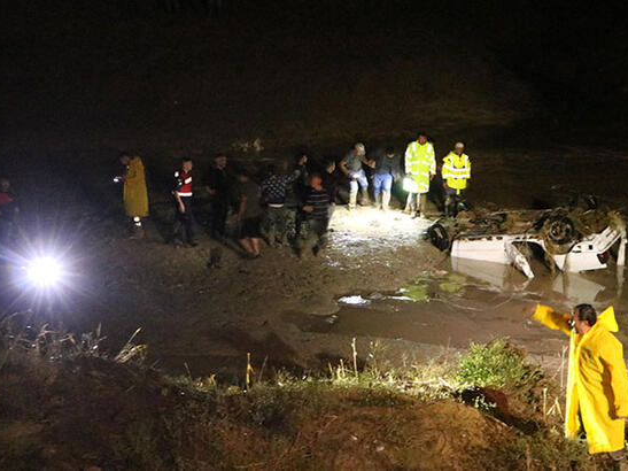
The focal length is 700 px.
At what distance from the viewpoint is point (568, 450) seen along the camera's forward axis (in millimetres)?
5821

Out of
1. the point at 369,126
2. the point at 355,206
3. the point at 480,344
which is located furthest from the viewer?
the point at 369,126

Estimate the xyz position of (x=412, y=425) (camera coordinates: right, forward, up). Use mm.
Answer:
(832, 5845, -1601)

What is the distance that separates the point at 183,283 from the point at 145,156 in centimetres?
1046

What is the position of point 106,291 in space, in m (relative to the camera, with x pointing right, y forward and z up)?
(-3.23, 11.07, -0.87)

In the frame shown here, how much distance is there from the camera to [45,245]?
1306cm

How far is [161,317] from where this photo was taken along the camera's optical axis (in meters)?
10.1

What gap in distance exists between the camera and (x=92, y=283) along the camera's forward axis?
37.3ft

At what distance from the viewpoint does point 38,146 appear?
22.2 m

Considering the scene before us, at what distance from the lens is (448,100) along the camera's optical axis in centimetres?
3039

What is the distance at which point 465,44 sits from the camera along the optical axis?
37.8 metres

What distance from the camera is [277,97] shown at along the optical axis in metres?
29.2

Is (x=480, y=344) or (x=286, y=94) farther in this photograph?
(x=286, y=94)

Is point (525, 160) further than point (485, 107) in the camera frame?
No

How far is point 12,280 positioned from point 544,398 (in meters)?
8.25

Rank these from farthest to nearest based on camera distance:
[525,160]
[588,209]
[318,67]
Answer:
[318,67] → [525,160] → [588,209]

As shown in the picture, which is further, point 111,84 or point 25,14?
point 25,14

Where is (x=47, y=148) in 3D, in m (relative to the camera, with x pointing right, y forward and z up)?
(-8.16, 21.95, 2.66)

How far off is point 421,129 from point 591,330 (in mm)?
21238

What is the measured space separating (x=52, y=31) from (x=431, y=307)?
2954 cm

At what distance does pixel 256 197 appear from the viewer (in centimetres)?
1559

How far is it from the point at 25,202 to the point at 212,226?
4.96 m

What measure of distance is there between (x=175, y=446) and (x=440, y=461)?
204 centimetres
